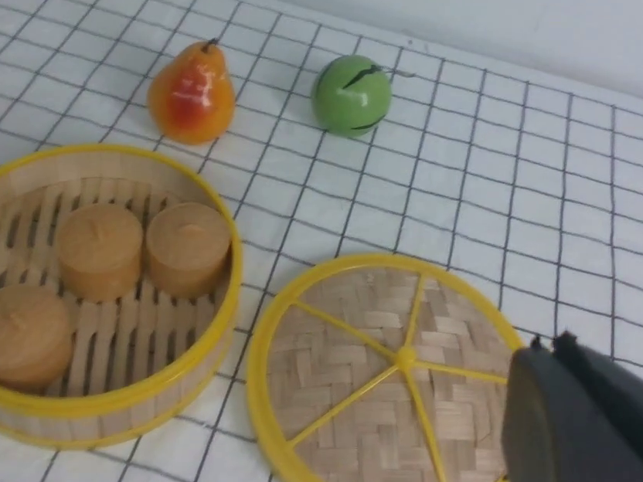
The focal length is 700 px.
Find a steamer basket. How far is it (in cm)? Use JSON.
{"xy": [78, 419], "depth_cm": 44.6}
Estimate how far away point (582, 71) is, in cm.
78.8
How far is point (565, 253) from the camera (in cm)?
63.1
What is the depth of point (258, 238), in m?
0.611
